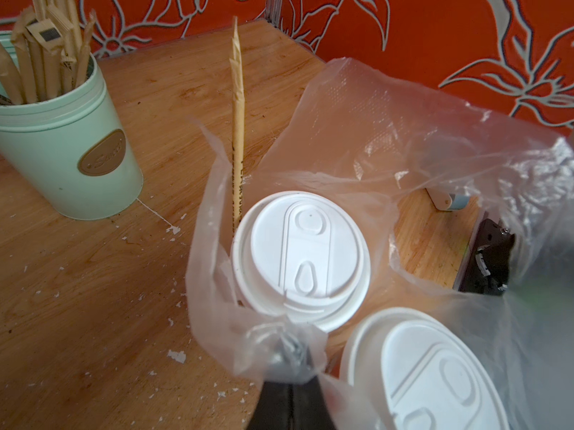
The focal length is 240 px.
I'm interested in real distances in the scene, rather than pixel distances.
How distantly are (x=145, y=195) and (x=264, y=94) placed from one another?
0.312m

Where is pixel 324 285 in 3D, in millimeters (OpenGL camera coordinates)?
(18, -31, -114)

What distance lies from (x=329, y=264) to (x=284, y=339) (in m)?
0.057

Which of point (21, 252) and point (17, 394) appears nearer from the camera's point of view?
point (17, 394)

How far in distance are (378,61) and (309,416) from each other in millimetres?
748

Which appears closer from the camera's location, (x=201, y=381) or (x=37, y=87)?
(x=37, y=87)

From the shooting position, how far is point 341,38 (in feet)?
2.135

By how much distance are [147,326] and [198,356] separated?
0.063m

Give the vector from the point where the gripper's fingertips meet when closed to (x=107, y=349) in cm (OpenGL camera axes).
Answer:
(-18.1, -7.8, -15.0)

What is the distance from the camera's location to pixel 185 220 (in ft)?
1.080

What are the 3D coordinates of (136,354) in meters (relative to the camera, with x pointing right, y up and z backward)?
(-0.152, -0.132, -0.249)

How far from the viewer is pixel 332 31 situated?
2.158 ft

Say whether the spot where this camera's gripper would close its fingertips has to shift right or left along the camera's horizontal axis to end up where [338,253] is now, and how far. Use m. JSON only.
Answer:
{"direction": "right", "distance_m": 0.026}

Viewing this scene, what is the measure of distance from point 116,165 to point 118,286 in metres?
0.127

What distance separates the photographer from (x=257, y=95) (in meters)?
0.499

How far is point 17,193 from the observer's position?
299mm

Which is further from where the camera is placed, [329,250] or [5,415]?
[5,415]

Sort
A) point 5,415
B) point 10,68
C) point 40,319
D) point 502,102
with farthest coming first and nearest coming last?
point 502,102 > point 40,319 > point 5,415 > point 10,68

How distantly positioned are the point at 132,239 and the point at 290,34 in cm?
73.7

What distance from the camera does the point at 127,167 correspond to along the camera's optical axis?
0.291 m

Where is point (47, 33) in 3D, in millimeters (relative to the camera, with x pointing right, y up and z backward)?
(-160, 114, -160)

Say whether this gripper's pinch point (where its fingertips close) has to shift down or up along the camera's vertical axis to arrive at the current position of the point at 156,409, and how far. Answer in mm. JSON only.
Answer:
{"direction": "down", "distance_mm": 124}

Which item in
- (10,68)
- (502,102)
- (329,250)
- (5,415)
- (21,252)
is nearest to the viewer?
(329,250)

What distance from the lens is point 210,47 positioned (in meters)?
0.548

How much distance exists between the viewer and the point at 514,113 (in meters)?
0.515

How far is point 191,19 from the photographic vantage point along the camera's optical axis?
0.531 m

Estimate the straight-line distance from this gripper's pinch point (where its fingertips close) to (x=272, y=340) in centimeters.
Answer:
3.4
